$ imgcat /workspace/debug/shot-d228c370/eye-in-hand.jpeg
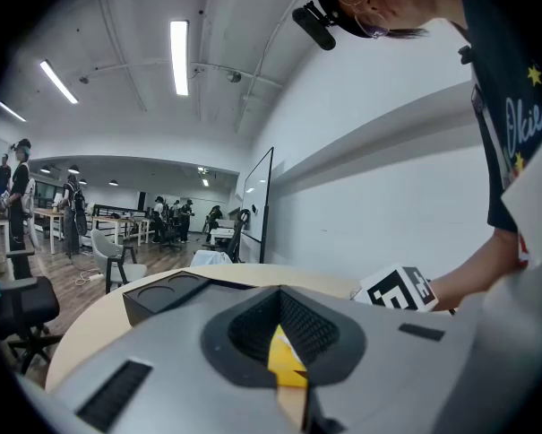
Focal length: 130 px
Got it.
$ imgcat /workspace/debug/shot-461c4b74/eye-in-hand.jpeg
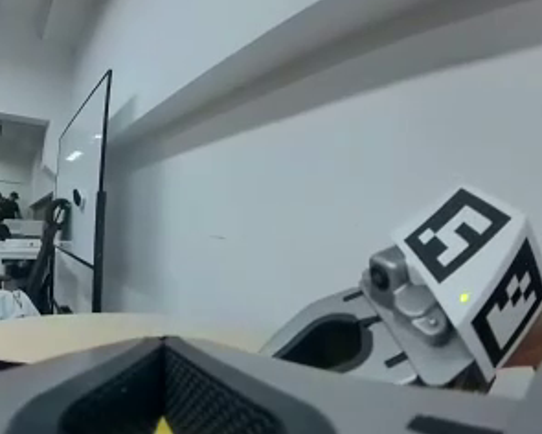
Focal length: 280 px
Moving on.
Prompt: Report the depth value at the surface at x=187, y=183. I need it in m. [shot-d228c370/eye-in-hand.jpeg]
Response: 4.29 m

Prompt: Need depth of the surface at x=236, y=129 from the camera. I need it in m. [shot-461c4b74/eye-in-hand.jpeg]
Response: 0.91 m

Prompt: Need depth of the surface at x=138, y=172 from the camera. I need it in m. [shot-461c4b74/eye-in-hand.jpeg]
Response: 1.35 m

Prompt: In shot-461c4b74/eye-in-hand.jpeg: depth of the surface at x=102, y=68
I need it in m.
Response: 1.49 m

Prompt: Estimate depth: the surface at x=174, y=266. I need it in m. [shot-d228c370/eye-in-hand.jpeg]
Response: 2.27 m

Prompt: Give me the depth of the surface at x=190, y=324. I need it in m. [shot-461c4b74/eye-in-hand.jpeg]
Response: 0.78 m

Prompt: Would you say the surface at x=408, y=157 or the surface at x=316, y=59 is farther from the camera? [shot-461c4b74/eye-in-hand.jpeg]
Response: the surface at x=316, y=59

